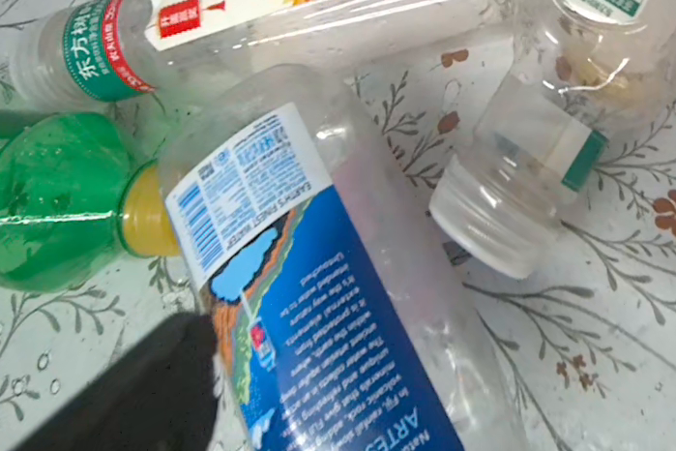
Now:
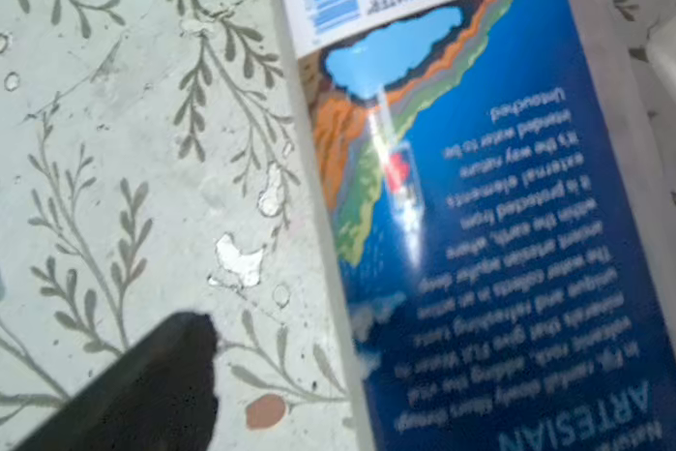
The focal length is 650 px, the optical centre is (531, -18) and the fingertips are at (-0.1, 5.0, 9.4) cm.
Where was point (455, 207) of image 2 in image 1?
[290, 345]
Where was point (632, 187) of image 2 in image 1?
[394, 295]
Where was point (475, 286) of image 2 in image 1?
[309, 388]
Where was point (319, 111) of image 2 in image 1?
[215, 318]
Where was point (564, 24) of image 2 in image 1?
[338, 213]
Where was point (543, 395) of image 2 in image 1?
[356, 438]
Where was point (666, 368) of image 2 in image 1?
[427, 396]
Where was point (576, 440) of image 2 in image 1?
out of view
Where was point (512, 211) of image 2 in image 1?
[322, 335]
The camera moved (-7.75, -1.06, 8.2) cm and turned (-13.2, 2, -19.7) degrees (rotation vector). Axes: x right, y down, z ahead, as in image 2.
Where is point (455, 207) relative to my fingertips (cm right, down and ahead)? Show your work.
Match in image 1: (290, 345)
Lens distortion: small
Without the rotation = (290, 345) rotated by (13.2, -2, 19.7) degrees = (207, 79)
Shift in x = 207 − 455 = -248 px
Pixels from centre = 207 − 531 = -324 px
Depth = (focal length × move right − pixels from centre × move ahead) ÷ shift = (650 × (-7.75) − (-324) × 8.2) ÷ (-248) = (-5037.5 − (-2656.8)) ÷ (-248) = -2380.7 ÷ (-248) = 9.6 cm
Right of the camera ≈ -1.1 cm
Down from the camera ≈ 3.1 cm
From the fingertips = (right, down, depth) − fingertips = (-1.1, 3.1, 9.6) − (-0.1, 5.0, 9.4) = (-1.0, -1.9, 0.2) cm
If I closed now, would that point be between the fingertips? maybe
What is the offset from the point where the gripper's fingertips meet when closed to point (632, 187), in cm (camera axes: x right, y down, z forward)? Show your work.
Match in image 1: (394, 295)
Lens distortion: small
Without the rotation = (394, 295) rotated by (13.2, -2, 19.7) degrees = (313, 69)
Shift in x = 313 − 632 = -319 px
Pixels from centre = 313 − 531 = -218 px
Depth = (focal length × move right − pixels from centre × move ahead) ÷ shift = (650 × (-7.75) − (-218) × 8.2) ÷ (-319) = (-5037.5 − (-1787.6)) ÷ (-319) = -3249.9 ÷ (-319) = 10.2 cm
Right of the camera ≈ 1.6 cm
Down from the camera ≈ 3.0 cm
From the fingertips = (right, down, depth) − fingertips = (1.6, 3.0, 10.2) − (-0.1, 5.0, 9.4) = (1.7, -2.0, 0.8) cm
If I closed now, would that point be between the fingertips? no
